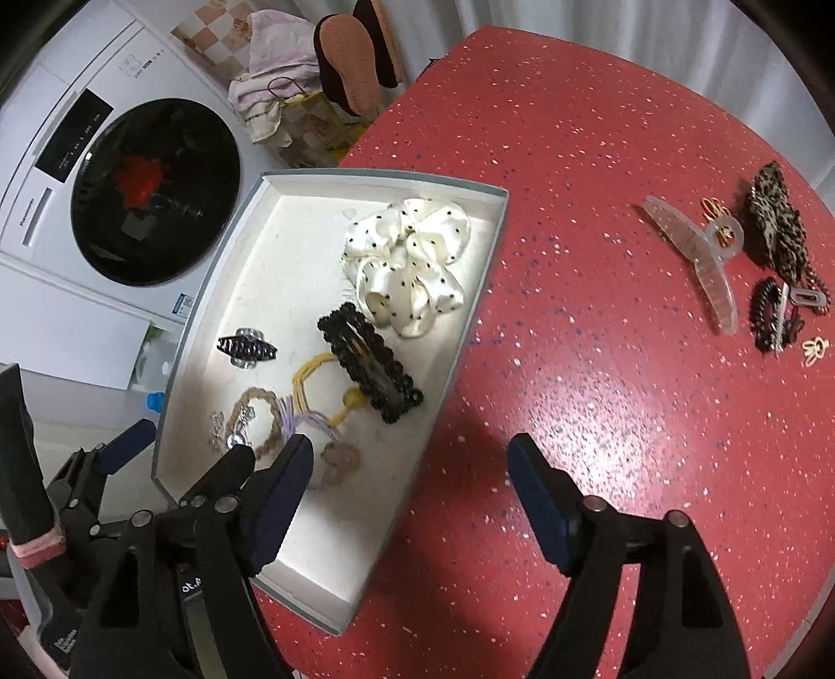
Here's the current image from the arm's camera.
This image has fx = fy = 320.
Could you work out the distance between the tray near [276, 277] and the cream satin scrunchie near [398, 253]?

11.4 cm

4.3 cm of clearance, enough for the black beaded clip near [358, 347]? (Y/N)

Y

